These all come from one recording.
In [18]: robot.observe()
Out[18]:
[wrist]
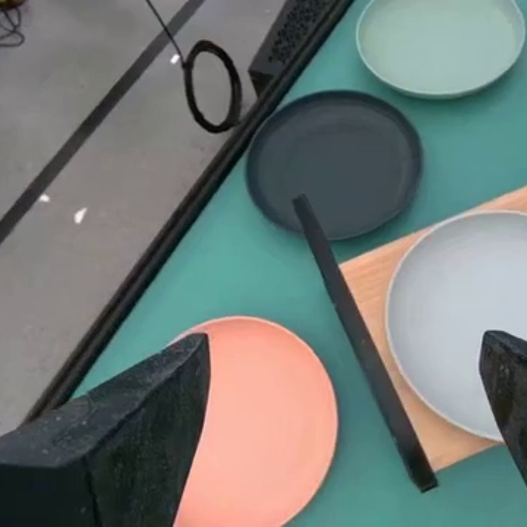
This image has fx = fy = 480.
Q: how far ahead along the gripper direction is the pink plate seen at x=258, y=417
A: 10.4 inches.
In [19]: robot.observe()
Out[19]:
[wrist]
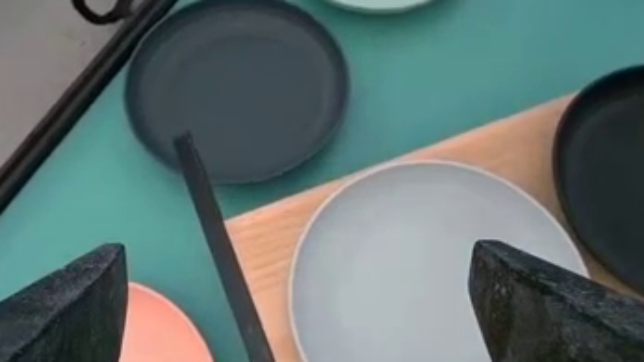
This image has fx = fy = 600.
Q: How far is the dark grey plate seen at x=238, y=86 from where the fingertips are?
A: 17.3 inches.
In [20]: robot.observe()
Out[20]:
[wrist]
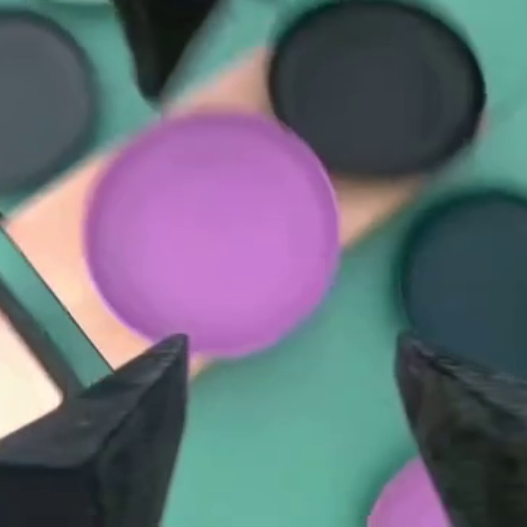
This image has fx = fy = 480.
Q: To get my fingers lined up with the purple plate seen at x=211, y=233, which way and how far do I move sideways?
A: 2.0 inches left.
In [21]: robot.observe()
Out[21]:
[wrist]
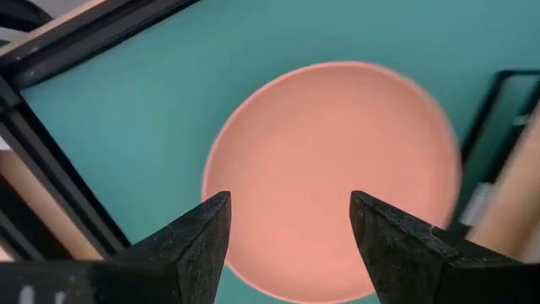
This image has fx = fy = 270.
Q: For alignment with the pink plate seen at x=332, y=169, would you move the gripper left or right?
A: Right.
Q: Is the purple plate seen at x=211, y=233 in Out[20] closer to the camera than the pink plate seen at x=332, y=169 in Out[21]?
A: No.
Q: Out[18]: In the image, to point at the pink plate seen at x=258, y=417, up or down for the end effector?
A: Down.
